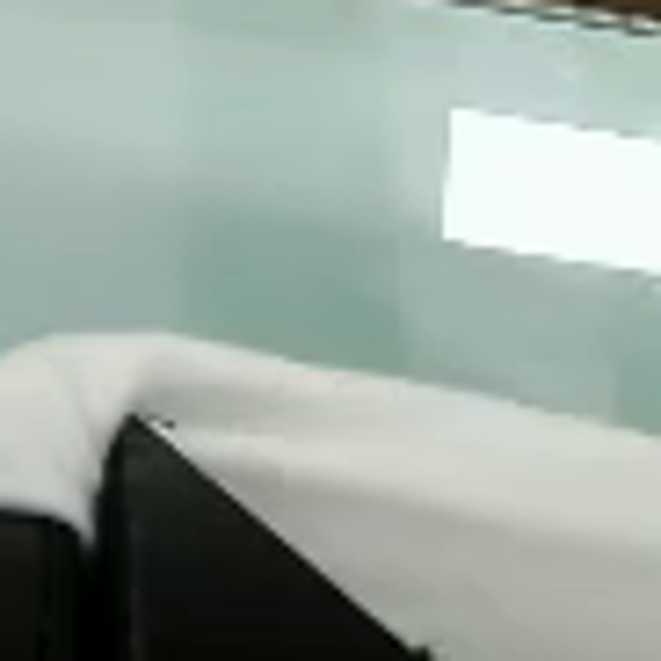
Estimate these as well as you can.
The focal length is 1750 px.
Query: Guess how far point (519,156) is from the lens. Give it in inches. Number only.
Result: 12.8
Query: How much distance separates the camera from point (98,243)? Give it in inches. Number only.
Result: 11.5
Query: Tell me the distance between the camera and point (177,207). Give it in inches. Number only.
Result: 11.8
